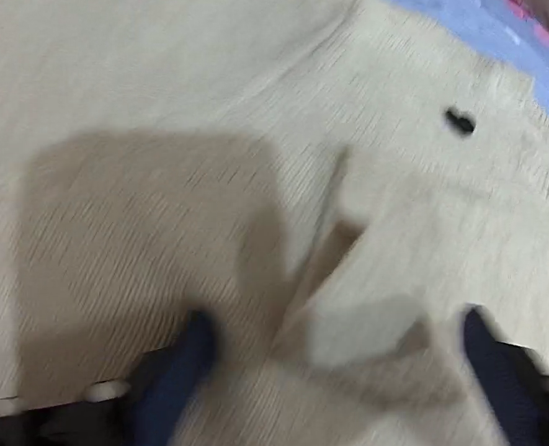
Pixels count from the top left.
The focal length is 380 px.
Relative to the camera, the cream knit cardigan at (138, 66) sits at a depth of 140 mm.
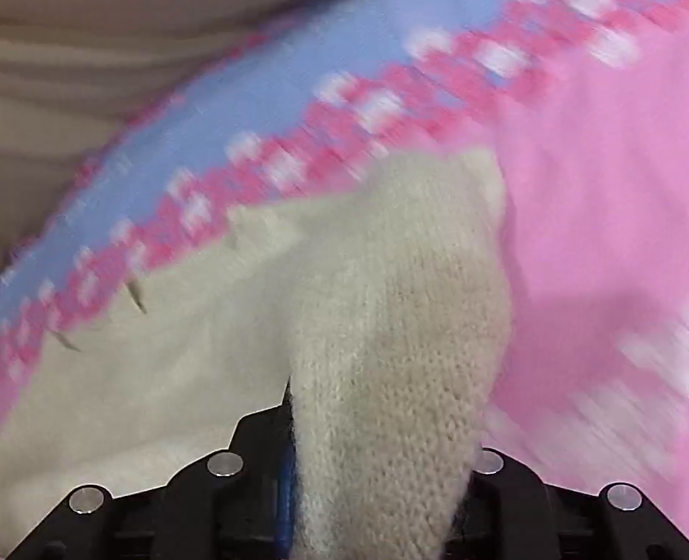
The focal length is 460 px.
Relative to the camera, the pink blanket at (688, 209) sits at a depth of 192 mm.
